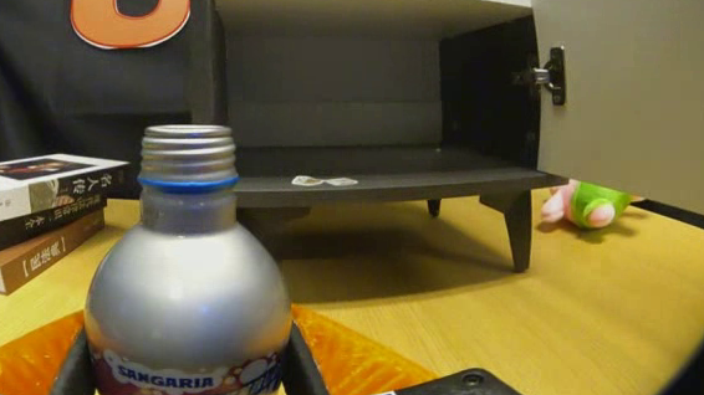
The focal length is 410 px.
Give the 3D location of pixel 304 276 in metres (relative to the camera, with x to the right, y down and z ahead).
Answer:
(-0.049, 0.100, 0.439)

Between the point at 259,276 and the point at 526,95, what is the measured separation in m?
0.400

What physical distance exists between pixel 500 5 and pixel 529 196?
21.7 cm

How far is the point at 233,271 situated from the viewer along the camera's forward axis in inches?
3.96

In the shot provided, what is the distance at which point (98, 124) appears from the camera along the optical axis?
0.655m

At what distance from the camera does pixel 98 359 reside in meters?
0.091

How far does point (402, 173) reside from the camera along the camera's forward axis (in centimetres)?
41.4

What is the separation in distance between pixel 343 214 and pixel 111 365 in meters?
0.579

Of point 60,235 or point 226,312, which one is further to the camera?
point 60,235

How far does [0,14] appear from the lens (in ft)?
1.683

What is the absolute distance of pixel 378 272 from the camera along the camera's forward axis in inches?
18.18

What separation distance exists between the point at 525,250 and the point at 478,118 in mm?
205

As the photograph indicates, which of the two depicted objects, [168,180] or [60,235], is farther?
[60,235]

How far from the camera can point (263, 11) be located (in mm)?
361

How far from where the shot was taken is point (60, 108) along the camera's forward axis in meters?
0.620

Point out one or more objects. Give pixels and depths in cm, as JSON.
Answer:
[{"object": "bottle", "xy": [187, 329], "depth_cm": 8.8}]

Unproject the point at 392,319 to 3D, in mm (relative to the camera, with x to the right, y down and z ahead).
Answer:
(46, 129, 363)

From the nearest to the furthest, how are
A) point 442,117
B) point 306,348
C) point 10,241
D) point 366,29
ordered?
1. point 306,348
2. point 10,241
3. point 366,29
4. point 442,117
